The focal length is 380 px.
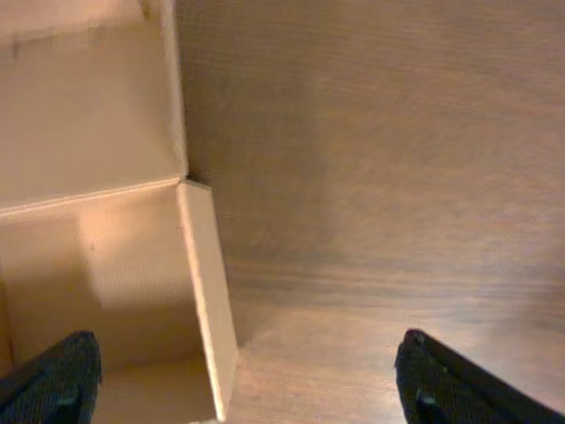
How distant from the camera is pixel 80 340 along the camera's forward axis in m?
0.083

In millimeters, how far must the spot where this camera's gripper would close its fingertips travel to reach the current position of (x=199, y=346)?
228

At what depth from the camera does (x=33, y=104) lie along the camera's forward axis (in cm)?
23.3

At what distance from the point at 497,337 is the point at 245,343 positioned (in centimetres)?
19.9

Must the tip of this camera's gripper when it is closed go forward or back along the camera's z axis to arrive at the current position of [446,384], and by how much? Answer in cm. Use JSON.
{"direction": "back", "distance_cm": 1.9}

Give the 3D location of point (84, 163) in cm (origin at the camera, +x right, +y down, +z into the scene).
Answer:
(-11.5, -2.8, 21.3)

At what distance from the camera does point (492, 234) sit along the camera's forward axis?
1.013 ft

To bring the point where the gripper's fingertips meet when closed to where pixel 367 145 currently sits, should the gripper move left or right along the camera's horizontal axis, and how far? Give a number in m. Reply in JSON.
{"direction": "right", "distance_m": 0.074}

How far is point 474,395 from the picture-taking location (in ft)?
0.220

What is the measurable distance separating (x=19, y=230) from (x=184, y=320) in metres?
0.153

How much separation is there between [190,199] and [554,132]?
11.12 inches

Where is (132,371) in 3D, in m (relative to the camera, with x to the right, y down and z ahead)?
(-0.121, 0.128, 0.296)

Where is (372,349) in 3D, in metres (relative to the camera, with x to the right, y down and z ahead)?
(0.071, 0.109, 0.308)

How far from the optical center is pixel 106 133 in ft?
0.726

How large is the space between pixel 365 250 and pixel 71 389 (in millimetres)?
253

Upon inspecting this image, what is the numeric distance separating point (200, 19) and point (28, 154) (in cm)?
16.4

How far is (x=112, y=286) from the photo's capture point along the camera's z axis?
298mm

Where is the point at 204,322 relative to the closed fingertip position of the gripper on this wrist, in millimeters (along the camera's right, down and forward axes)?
(-34, 25, 107)

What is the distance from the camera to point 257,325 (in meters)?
0.305

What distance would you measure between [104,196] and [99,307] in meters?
0.135

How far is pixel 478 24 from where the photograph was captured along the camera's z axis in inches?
11.91

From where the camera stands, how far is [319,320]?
0.306 meters
